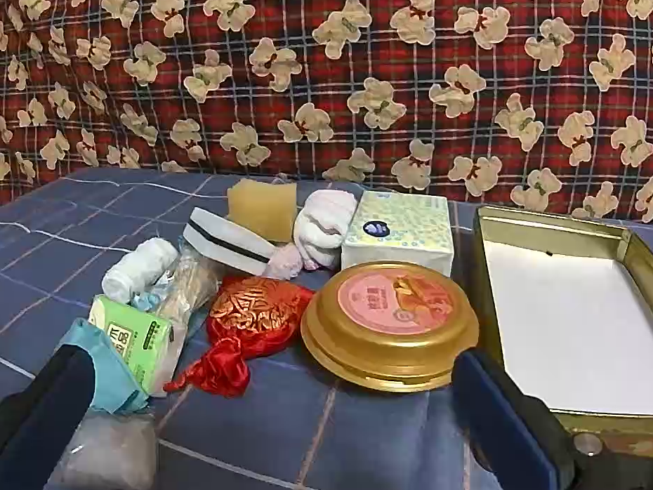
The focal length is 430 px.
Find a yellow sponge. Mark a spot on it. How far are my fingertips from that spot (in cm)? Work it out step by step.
Where the fingertips would meet: pixel (276, 343), depth ≈ 12.9 cm
Yellow sponge: pixel (260, 208), depth ≈ 37.6 cm
Forward = object depth - fingertip depth = 37.6 - 12.9 = 24.7 cm
Right of the fingertips ≈ -1.1 cm
Down from the fingertips ≈ -5.0 cm
Total distance = √(forward² + right² + down²) = √(24.7² + (-1.1)² + (-5.0)²) = 25.2 cm
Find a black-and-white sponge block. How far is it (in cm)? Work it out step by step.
Location: (229, 242)
Edge pixels: (186, 223), (268, 262)
Size in pixels = √((268 - 186)² + (262 - 223)²) = 91 px
Actual size ≈ 7.4 cm
Distance from the camera = focal length · actual size / size in pixels = 430 · 7.4 / 91 = 35.0 cm
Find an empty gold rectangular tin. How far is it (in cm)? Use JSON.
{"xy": [582, 323], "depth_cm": 29.6}
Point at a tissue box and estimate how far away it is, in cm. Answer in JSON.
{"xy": [397, 233], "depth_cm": 35.6}
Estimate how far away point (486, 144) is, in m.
0.530
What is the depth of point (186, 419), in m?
0.243
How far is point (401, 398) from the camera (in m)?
0.254
